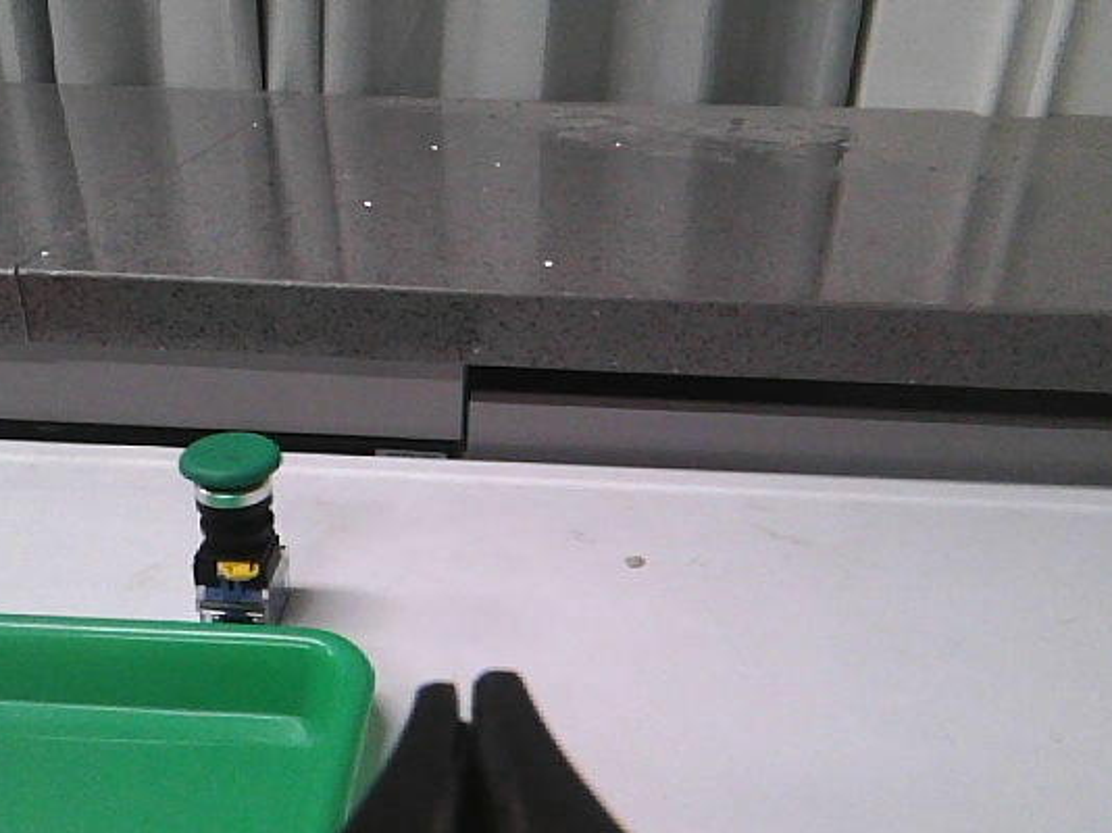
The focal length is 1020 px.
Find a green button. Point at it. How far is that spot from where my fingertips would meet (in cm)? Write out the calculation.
Where the fingertips would meet: pixel (486, 757), depth ≈ 11.7 cm
Green button: pixel (219, 459), depth ≈ 38.7 cm
Ahead = object depth - fingertip depth = 38.7 - 11.7 = 27.0 cm
Right of the fingertips ≈ -9.4 cm
Down from the fingertips ≈ -3.8 cm
Straight-line distance = sqrt(ahead^2 + right^2 + down^2) = sqrt(27.0^2 + (-9.4)^2 + (-3.8)^2) = 28.8 cm
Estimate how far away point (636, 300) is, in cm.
49.8
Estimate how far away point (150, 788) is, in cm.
34.2
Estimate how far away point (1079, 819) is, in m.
0.341
